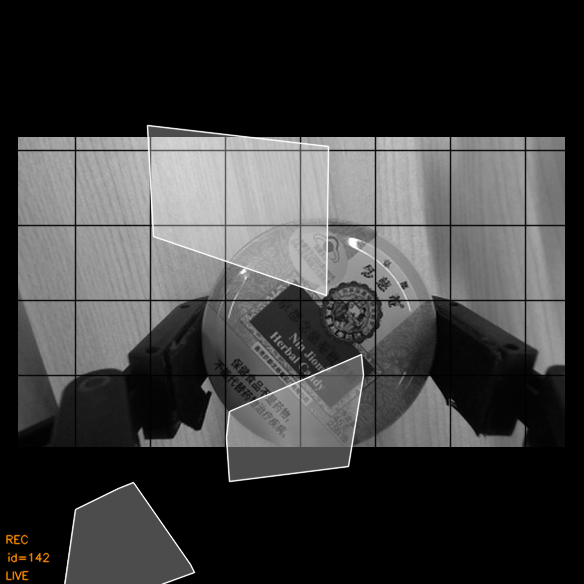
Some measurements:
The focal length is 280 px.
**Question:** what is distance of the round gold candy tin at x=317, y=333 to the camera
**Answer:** The camera is 8.1 centimeters from the round gold candy tin at x=317, y=333.

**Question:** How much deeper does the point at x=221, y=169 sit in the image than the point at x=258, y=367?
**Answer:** Roughly 2.2 centimeters.

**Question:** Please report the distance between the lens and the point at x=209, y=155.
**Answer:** 9.7 centimeters, roughly.

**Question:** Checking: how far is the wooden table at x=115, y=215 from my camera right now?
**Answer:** Looks like 9.7 centimeters.

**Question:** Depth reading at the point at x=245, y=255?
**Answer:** Around 6.8 centimeters.

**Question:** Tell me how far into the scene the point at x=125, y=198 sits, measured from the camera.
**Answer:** The point at x=125, y=198 sits about 9.7 centimeters away.

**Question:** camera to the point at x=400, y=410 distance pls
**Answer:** 7.8 centimeters, roughly.

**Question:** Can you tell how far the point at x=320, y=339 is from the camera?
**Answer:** The point at x=320, y=339 sits about 8.1 centimeters away.

